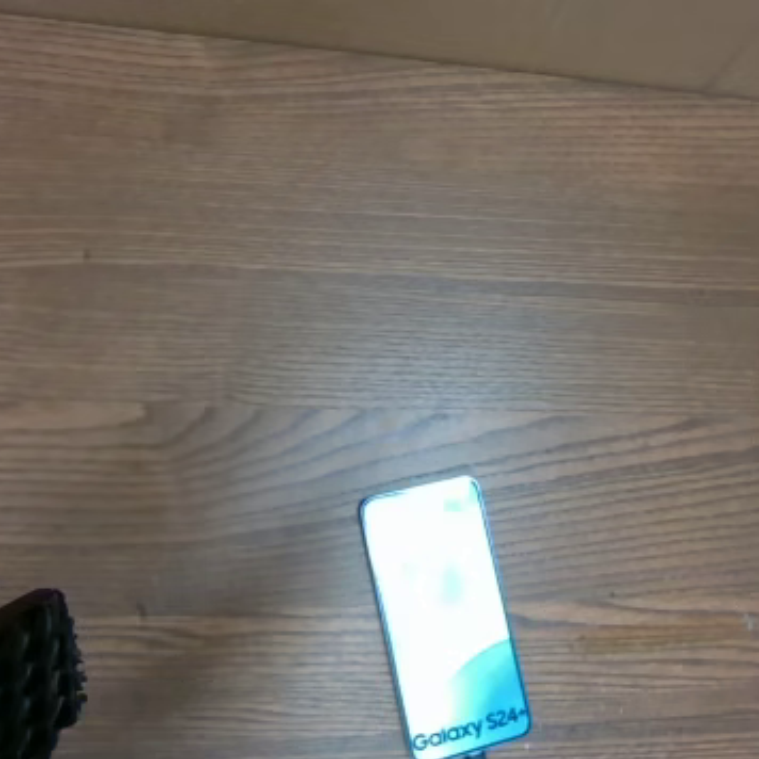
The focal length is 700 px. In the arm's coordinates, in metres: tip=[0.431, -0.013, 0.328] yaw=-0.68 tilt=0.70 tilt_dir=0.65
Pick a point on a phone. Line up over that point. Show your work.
Phone: at (425, 529)
Where the gripper would land: (296, 556)
Offset right in the picture ≈ 0.076 m
Offset up in the picture ≈ 0.017 m
Picture right, in the arm's axes = (cos(yaw), sin(yaw)) = (cos(-0.68), sin(-0.68)) = (0.778, -0.629)
Picture up, in the arm's axes = (-sin(yaw), cos(yaw)) = (0.629, 0.778)
Move = offset right × picture right + offset up × picture up = 0.076 × (0.778, -0.629) + 0.017 × (0.629, 0.778) = (0.070, -0.035) m
New position = tip + move = (0.431, -0.013) + (0.070, -0.035) = (0.501, -0.048) m
Distance to move = √(0.070² + (-0.035)²) = 0.078 m
Lined up already (within 0.02 m)? 0.078 ≥ 0.02, so no
